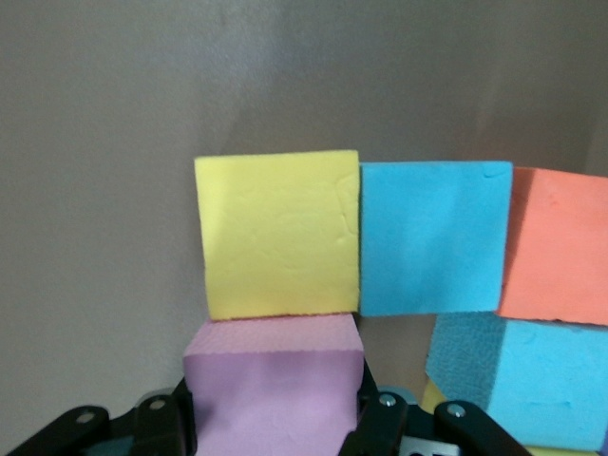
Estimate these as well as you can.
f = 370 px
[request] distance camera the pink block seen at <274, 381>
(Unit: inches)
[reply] 4.5 inches
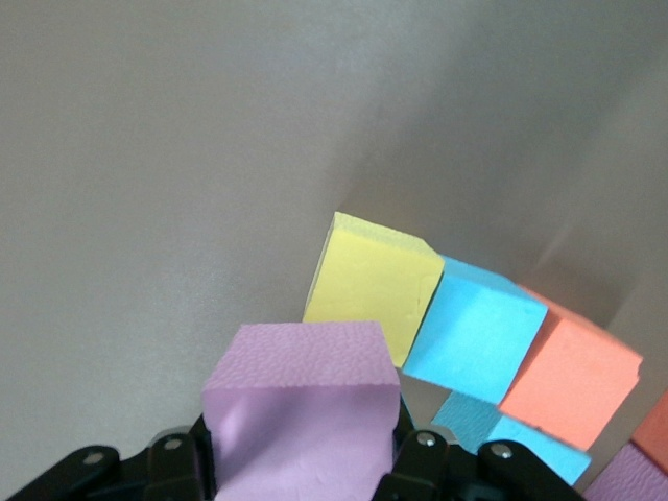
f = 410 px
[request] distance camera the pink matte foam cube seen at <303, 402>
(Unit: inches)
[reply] 4.4 inches
